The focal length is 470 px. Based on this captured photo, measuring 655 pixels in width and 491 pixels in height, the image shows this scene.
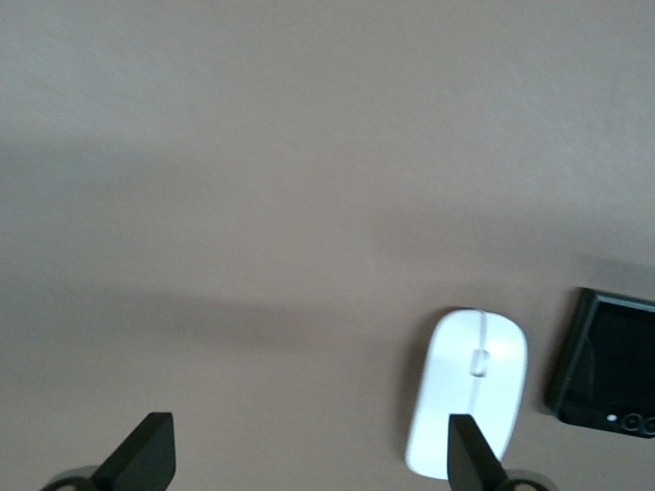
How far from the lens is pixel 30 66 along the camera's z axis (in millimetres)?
248

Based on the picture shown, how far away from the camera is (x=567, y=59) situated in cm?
24.7

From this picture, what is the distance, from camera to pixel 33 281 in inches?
10.56

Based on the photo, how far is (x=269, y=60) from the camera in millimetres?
247

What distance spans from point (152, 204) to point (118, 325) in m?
0.075

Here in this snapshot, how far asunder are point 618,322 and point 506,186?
105 millimetres

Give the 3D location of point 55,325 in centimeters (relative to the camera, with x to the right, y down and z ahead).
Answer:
(-15.9, 4.7, 27.3)

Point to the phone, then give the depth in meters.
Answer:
[627, 359], 0.270 meters

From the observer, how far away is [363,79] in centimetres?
24.9

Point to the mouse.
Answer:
(469, 389)

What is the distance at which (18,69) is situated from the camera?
248 millimetres

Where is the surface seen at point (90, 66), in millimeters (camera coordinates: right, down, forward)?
(-123, -93, 248)

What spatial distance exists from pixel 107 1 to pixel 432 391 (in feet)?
0.888

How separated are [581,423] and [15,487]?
0.358 m

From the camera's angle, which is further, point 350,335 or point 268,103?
point 350,335

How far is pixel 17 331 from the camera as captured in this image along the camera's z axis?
274mm

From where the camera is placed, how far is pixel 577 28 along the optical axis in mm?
244

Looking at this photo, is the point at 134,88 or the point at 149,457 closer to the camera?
the point at 149,457

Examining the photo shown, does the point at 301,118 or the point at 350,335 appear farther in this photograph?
the point at 350,335
